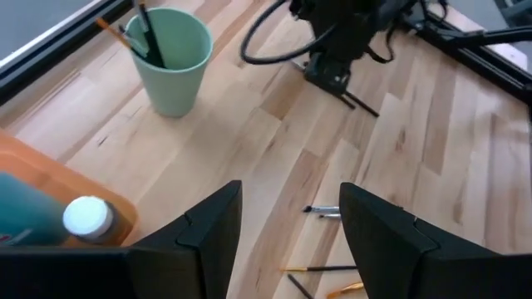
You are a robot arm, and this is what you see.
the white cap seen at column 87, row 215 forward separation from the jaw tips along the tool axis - 6.3 cm
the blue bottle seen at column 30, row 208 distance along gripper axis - 6.8 cm
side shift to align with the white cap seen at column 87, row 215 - left by 13.6 cm
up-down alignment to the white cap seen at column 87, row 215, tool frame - down by 5.0 cm
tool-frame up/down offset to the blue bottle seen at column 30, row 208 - down by 4.8 cm
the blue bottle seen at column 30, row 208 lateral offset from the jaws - left by 18.0 cm
